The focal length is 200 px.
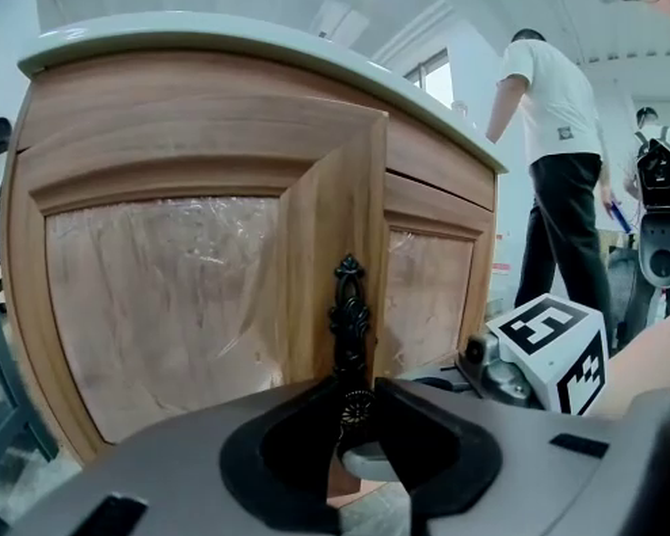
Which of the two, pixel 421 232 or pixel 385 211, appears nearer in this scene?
pixel 385 211

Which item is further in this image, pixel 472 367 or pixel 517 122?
pixel 517 122

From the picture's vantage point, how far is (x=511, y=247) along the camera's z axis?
4.935ft

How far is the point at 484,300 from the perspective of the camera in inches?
11.59

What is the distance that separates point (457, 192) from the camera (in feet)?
0.75

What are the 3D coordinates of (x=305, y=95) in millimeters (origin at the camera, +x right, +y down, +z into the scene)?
(-25, -135, 134)

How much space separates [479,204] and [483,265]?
0.10 m

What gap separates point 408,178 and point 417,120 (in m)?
0.07

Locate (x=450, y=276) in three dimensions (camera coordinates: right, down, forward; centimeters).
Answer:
(15.6, 1.0, 25.1)

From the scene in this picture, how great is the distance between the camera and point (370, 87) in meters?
0.15

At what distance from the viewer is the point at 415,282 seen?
0.720 feet

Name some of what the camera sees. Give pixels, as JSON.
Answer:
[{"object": "round knob", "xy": [356, 406]}]

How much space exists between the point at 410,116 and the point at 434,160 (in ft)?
0.18

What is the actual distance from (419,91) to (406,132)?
47 mm

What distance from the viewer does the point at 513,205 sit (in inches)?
75.04

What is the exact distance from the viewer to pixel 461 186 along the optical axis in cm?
23.0

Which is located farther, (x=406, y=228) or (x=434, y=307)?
(x=434, y=307)

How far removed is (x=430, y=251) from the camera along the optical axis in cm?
22.3
